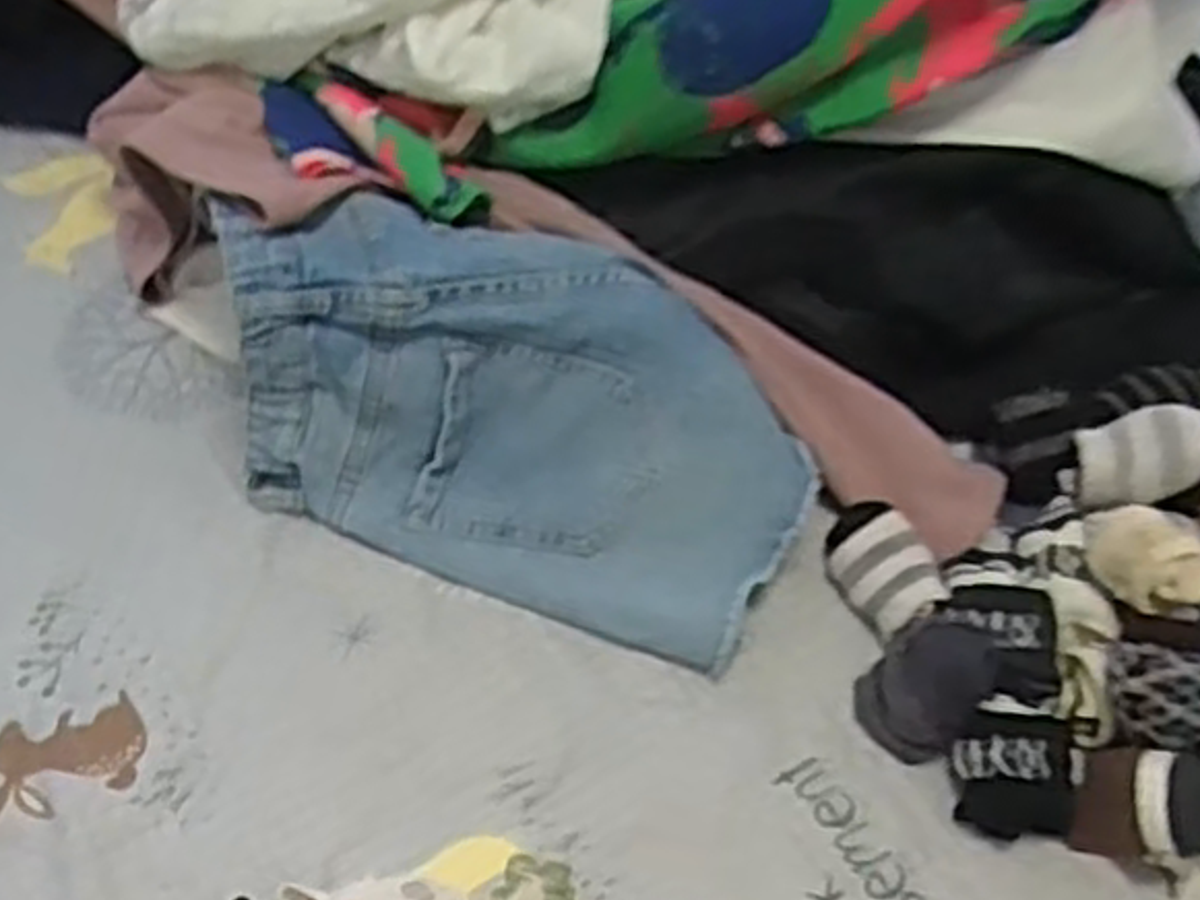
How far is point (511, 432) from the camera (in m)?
0.774
